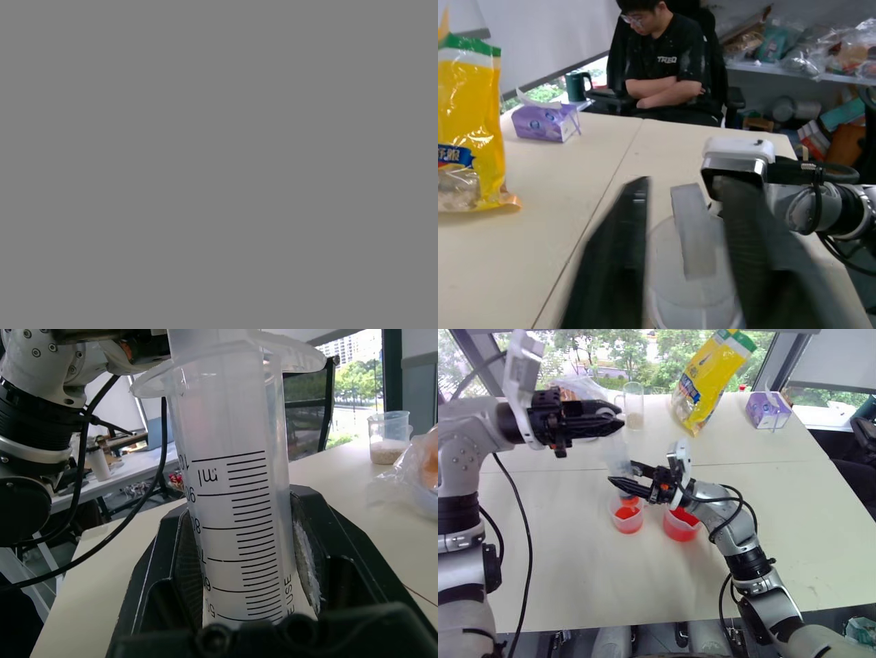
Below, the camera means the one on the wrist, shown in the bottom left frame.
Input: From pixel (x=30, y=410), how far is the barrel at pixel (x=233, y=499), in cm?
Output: 20.3 cm
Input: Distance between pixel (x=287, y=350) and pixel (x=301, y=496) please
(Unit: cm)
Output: 3.9 cm
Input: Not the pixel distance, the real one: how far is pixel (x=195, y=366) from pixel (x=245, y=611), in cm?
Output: 7.0 cm
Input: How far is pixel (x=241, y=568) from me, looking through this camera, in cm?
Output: 7.5 cm
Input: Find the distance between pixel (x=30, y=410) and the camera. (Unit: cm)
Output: 19.9 cm
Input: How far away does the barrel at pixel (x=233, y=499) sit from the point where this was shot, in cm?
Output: 7.1 cm
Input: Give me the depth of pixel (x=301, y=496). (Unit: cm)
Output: 7.6 cm
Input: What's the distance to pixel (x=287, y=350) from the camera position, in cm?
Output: 7.1 cm
